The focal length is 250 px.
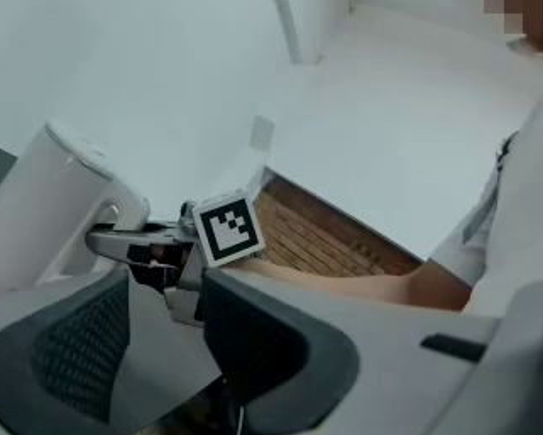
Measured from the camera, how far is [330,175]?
5.338 feet

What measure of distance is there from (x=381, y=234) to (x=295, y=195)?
0.57 m

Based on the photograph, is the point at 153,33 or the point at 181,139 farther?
the point at 181,139

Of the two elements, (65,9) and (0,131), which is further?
(0,131)

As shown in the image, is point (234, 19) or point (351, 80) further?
point (351, 80)

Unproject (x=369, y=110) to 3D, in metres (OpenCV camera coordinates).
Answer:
(0.668, -0.643, 1.643)

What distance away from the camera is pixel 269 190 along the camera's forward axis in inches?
71.71

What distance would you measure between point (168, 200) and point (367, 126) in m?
1.30

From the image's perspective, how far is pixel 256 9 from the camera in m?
1.02

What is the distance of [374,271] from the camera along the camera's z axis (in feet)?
5.25

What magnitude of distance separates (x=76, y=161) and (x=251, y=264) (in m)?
0.23

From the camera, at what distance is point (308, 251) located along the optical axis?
1.69 meters

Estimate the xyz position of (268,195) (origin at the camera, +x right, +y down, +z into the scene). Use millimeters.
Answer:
(-20, -148, 1814)

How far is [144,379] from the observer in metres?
0.38

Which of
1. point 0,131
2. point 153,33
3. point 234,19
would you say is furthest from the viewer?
point 234,19

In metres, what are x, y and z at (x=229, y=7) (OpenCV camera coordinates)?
(-0.112, -0.894, 0.879)

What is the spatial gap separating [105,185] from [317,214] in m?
1.55

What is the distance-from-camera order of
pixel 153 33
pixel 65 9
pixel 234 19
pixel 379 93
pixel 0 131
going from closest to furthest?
1. pixel 65 9
2. pixel 0 131
3. pixel 153 33
4. pixel 234 19
5. pixel 379 93

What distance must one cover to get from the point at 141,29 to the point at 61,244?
2.585ft

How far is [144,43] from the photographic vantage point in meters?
0.67

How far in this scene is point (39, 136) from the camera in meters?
0.19

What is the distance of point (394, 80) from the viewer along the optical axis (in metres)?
1.64

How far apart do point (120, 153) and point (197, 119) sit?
42.1cm
